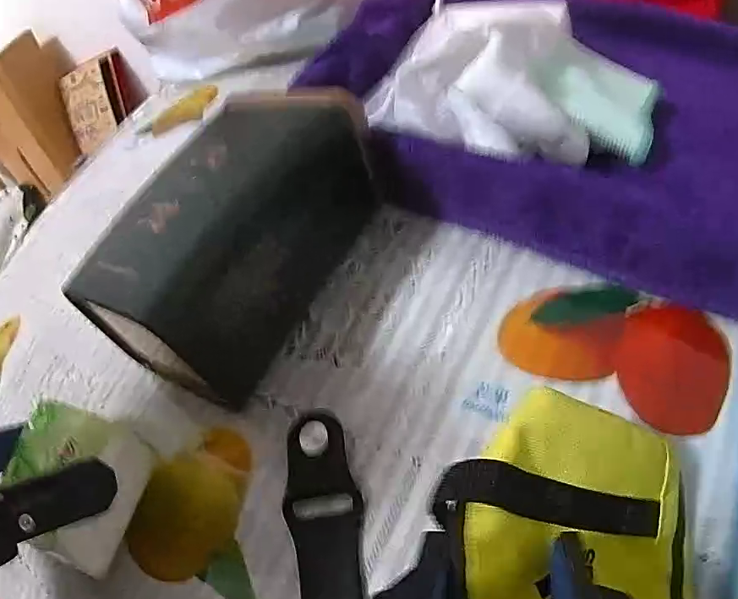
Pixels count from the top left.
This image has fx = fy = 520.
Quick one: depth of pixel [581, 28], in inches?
11.7
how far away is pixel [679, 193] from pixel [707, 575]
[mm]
160
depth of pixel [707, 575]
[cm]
10.9
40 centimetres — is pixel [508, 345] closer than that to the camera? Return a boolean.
true
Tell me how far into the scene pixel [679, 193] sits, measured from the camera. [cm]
19.6
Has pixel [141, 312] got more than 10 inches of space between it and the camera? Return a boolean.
false
